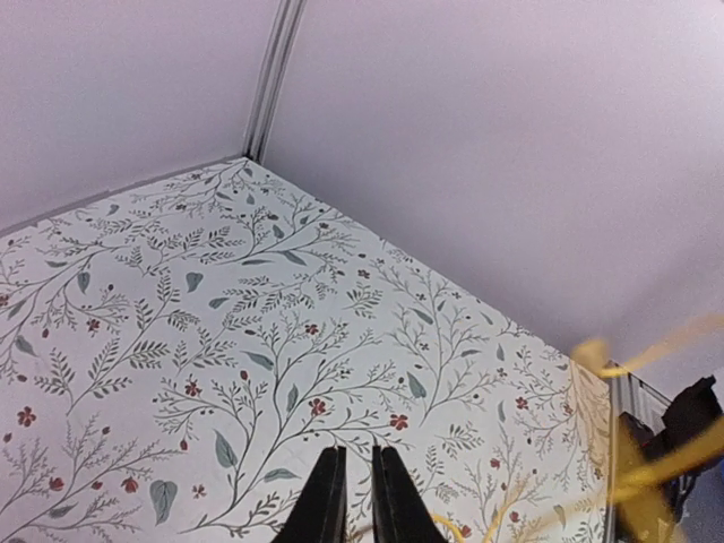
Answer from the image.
Q: What's the camera's distance to the spot at column 296, row 308 in cm? Answer in a sentence.
A: The spot at column 296, row 308 sits about 40.1 centimetres away.
Q: Which one is deeper in the image, the spot at column 143, row 368 or the spot at column 94, row 509? Answer in a sentence.
A: The spot at column 143, row 368 sits farther back.
Q: Can you estimate how far the spot at column 341, row 266 is from the spot at column 548, row 416 in cm? Answer in a sentence.
A: I'd say 31.3 centimetres.
Q: Estimate the camera's range to the spot at column 341, row 266. Use cm. Answer in a sentence.
A: The depth is 48.3 centimetres.
Q: How much depth separates the spot at column 453, row 491 from the spot at column 548, row 416 in cm? Tell me briefly.
A: 10.4 centimetres more distance.
Q: At what distance from the camera does the spot at column 120, row 106 appear in cm? Tell me briefly.
A: Looks like 40.8 centimetres.
